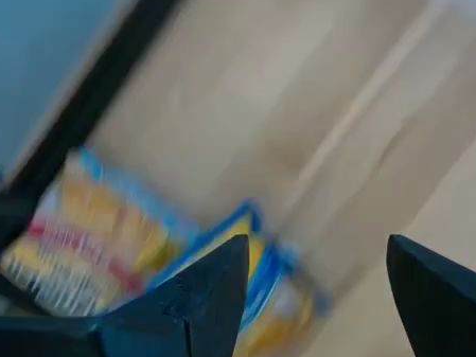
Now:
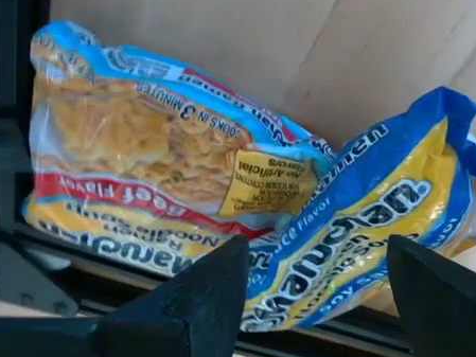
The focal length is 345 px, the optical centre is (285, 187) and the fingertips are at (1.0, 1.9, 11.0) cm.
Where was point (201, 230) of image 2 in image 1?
[116, 280]
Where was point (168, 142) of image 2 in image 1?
[115, 219]
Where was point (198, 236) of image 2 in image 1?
[112, 286]
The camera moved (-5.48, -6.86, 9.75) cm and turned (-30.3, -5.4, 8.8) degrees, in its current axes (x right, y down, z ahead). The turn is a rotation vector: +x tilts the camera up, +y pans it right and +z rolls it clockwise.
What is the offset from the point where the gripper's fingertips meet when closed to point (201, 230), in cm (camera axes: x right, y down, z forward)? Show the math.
Match in image 1: (116, 280)
Lens distortion: small
With the camera's turn undone = (116, 280) rotated by (30.3, 5.4, -8.8) degrees = (159, 115)
Disparity in y = 115 - 230 = -115 px
Pixels from centre = 115 - 187 = -72 px
Depth = (focal length · move down - pixels from centre · move ahead) / disparity = (345 · (-6.86) - (-72) · 9.75) / (-115) = (-2366.7 - (-702)) / (-115) = -1664.7 / (-115) = 14.5 cm
Right of the camera = (x - centre x) · depth / focal length = (201 - 285) · 14.5 / 345 = -3.5 cm
Down from the camera = (y - centre y) · depth / focal length = (230 - 187) · 14.5 / 345 = 1.8 cm
From the fingertips = (right, down, depth) - fingertips = (-3.5, 1.8, 14.5) - (1.0, 1.9, 11.0) = (-4.5, -0.1, 3.5) cm
Between the fingers? no
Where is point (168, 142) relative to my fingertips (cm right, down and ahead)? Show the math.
Match in image 1: (115, 219)
Lens distortion: small
With the camera's turn undone = (115, 219) rotated by (30.3, 5.4, -8.8) degrees = (136, 55)
Disparity in y = 55 - 142 = -87 px
Pixels from centre = 55 - 187 = -132 px
Depth = (focal length · move down - pixels from centre · move ahead) / disparity = (345 · (-6.86) - (-132) · 9.75) / (-87) = (-2366.7 - (-1287)) / (-87) = -1079.7 / (-87) = 12.4 cm
Right of the camera = (x - centre x) · depth / focal length = (168 - 285) · 12.4 / 345 = -4.2 cm
Down from the camera = (y - centre y) · depth / focal length = (142 - 187) · 12.4 / 345 = -1.6 cm
From the fingertips = (right, down, depth) - fingertips = (-4.2, -1.6, 12.4) - (1.0, 1.9, 11.0) = (-5.2, -3.5, 1.4) cm
Between the fingers? no
